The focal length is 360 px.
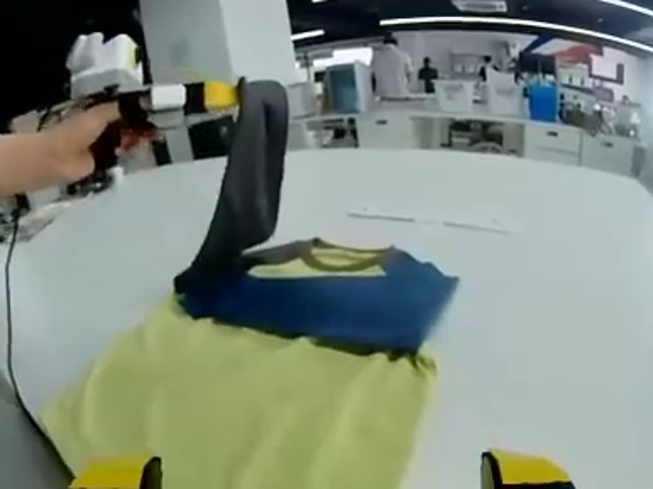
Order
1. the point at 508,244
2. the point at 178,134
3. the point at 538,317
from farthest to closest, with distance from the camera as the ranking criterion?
the point at 178,134 > the point at 508,244 > the point at 538,317

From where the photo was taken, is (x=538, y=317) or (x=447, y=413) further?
(x=538, y=317)

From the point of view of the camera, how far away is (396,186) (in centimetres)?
77.9

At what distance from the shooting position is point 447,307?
375 mm

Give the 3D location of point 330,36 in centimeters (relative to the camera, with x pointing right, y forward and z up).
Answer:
(10.7, 667.2, 444.4)

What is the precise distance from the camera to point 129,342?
0.378 metres

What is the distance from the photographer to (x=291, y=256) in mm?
519

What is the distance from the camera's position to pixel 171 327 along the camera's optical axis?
39.7cm

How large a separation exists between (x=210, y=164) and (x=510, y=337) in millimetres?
1299

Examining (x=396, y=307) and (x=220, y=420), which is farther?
(x=396, y=307)

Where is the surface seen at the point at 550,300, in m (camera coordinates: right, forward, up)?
(0.263, 0.357, -0.055)

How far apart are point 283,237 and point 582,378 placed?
0.485m

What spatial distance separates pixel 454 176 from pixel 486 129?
433.9 cm

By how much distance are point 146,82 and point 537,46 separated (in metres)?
7.376

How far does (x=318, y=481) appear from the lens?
0.207 metres

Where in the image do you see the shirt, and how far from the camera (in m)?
(318, 295), 0.414 m

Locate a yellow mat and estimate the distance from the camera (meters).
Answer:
(276,456), 0.230 meters

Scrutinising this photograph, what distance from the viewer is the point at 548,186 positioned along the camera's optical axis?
2.344 feet

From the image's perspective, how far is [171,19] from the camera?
2.689 m
